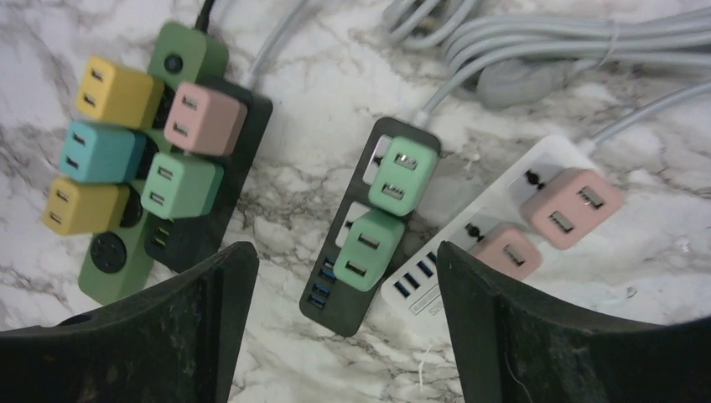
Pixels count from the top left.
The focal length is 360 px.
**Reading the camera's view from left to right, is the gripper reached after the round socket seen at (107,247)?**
Yes

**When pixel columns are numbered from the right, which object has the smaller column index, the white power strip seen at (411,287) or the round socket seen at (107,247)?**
The white power strip

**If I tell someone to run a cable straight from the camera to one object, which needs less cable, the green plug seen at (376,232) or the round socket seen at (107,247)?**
The green plug

